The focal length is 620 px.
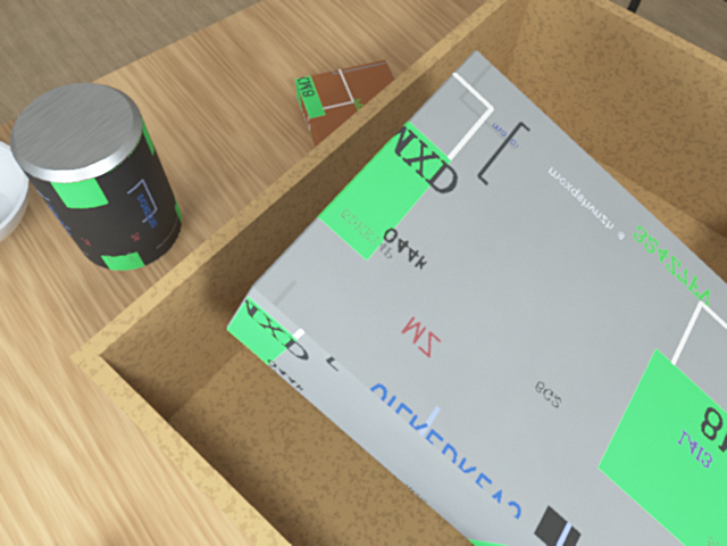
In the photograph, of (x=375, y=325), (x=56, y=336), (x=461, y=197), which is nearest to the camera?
(x=375, y=325)

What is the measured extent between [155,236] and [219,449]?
147 mm

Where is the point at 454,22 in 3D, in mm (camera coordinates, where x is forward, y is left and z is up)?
(566, -84, 229)

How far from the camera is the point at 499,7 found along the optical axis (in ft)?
1.31

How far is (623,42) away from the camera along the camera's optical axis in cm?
40.8

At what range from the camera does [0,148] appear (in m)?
0.44

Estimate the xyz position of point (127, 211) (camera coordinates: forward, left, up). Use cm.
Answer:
(37.9, 14.4, 3.8)

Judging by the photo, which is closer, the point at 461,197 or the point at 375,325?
the point at 375,325

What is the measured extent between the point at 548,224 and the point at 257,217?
0.14m

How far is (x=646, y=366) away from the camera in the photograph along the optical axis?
0.833ft

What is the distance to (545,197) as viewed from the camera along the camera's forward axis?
26.3 cm

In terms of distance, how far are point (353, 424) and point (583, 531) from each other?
93mm

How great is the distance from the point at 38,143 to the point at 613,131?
1.272 ft

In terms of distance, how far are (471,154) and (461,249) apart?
0.144 ft

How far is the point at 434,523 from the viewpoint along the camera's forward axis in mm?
358

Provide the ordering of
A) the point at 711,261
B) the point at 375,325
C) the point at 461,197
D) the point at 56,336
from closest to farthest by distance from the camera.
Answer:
the point at 375,325, the point at 461,197, the point at 56,336, the point at 711,261

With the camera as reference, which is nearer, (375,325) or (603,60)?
(375,325)

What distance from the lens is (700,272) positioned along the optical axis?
0.922 feet

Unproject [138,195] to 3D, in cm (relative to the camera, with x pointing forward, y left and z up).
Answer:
(37.6, 13.7, 4.7)

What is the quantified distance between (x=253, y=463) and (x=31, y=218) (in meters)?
0.25

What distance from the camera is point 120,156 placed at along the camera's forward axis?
348mm

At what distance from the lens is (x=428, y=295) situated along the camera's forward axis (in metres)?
0.23
